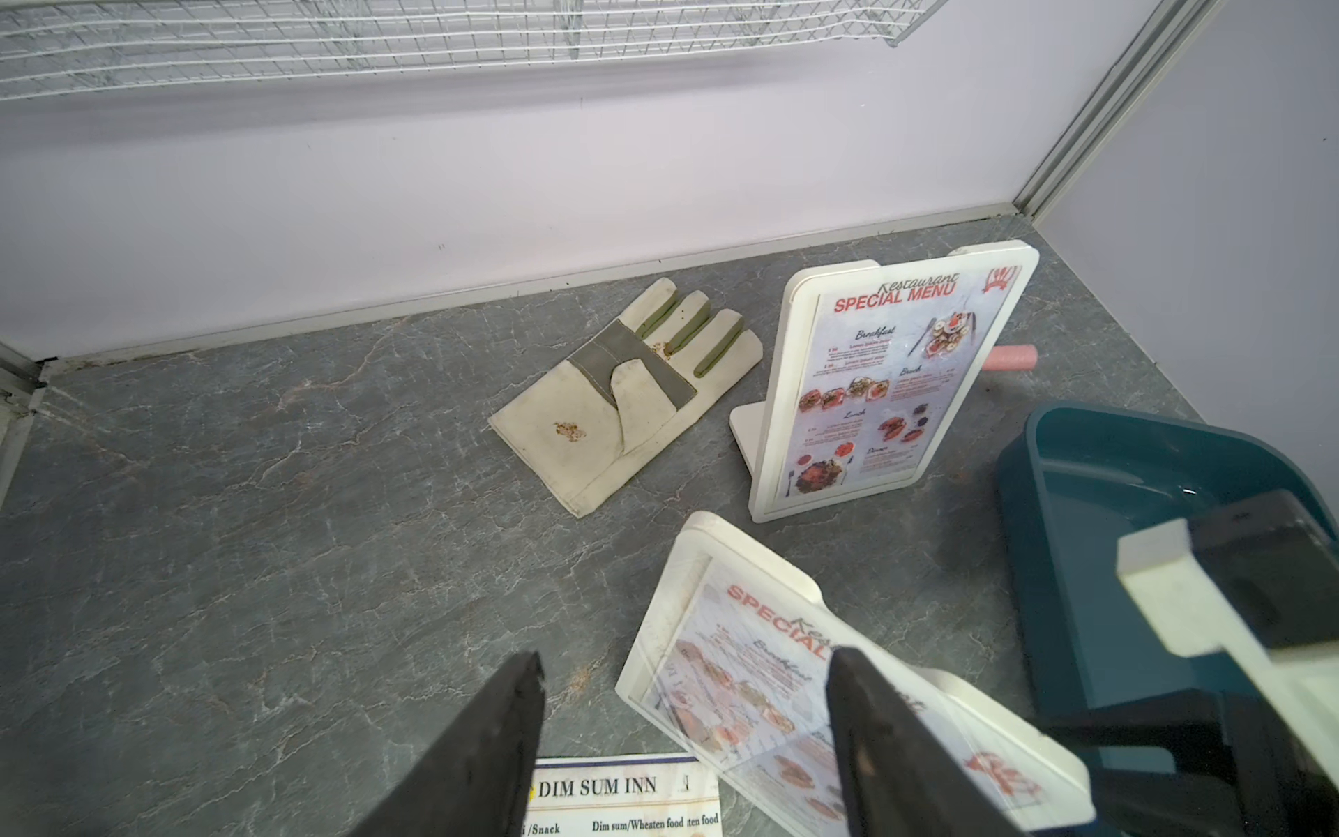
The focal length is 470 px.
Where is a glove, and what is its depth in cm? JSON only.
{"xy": [616, 402], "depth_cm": 45.6}
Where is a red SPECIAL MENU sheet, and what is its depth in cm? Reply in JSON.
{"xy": [899, 335], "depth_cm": 30.9}
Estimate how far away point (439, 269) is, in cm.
50.3
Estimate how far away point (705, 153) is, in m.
0.493
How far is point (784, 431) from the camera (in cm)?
34.0
